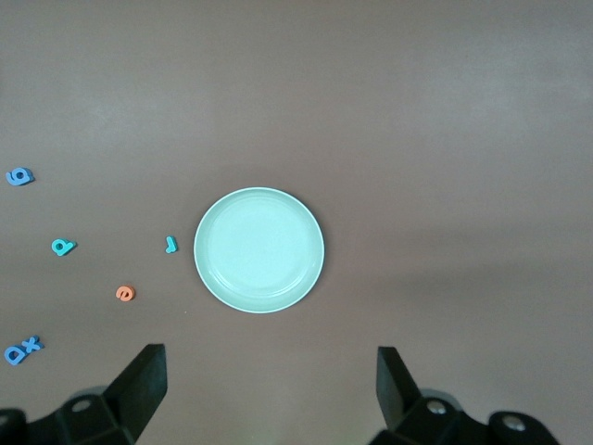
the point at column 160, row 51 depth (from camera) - 52.3 centimeters
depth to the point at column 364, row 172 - 55.4 centimeters
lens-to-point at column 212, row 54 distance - 52.3 centimeters
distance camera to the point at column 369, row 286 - 58.5 centimeters
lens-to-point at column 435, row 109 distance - 53.7 centimeters
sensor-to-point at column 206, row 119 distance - 53.9 centimeters
